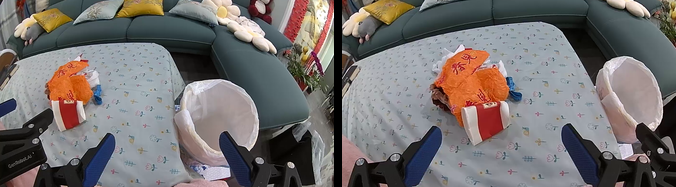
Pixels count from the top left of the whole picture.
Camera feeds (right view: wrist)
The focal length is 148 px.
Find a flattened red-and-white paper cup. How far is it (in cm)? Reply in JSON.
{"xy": [485, 122], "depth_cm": 26.0}
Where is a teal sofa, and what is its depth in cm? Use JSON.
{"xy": [500, 6], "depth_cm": 86.5}
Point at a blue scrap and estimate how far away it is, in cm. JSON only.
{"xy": [515, 95], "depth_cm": 33.4}
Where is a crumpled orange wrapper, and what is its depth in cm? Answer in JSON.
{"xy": [468, 81], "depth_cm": 27.9}
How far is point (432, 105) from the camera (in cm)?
34.4
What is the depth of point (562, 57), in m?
0.409
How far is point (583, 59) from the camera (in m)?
1.009
